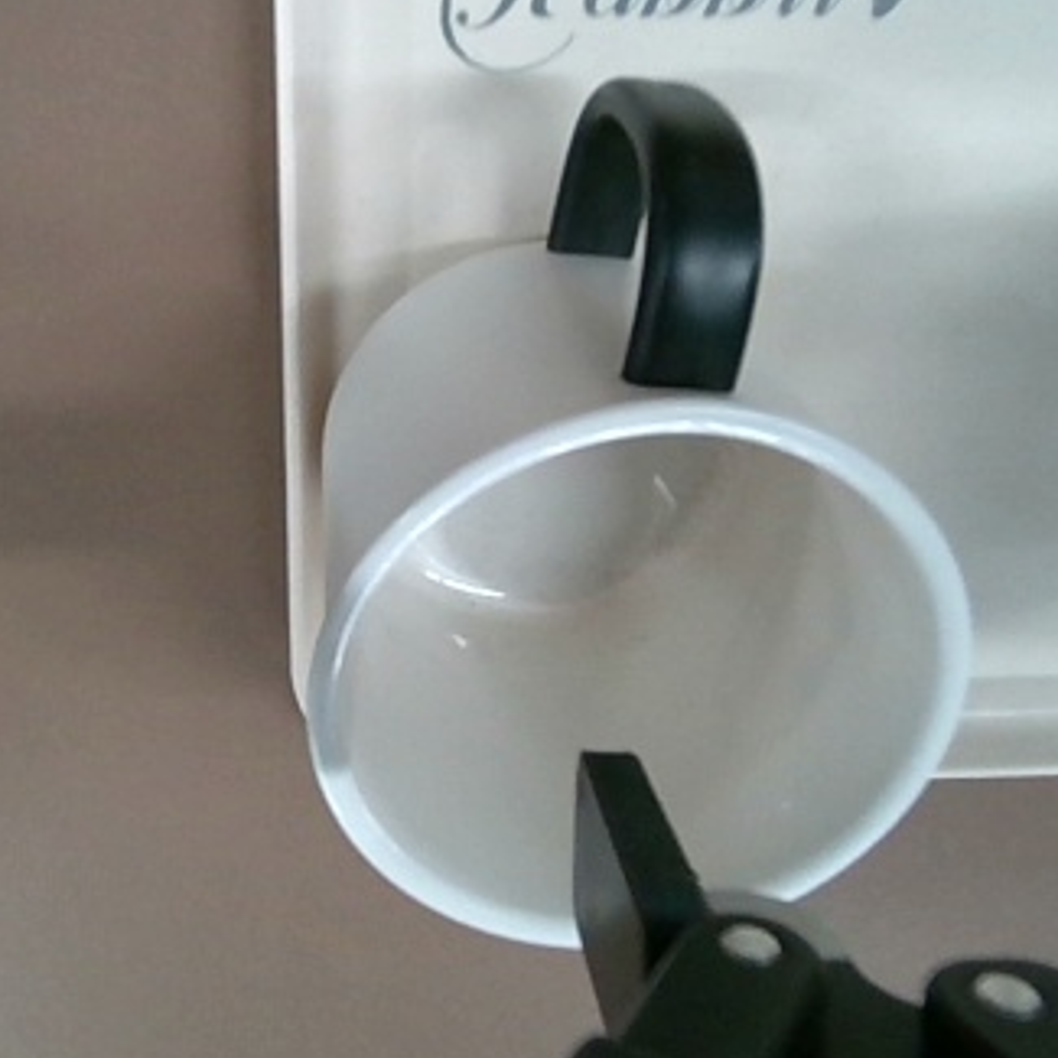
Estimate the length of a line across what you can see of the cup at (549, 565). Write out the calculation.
Physical size: about 7.9 cm
Edge pixels: (307, 686), (820, 431)
Apparent size = sqrt((820 - 307)^2 + (686 - 431)^2) = 573 px
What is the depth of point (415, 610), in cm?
26.4
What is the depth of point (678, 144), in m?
0.172
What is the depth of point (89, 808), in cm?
29.8
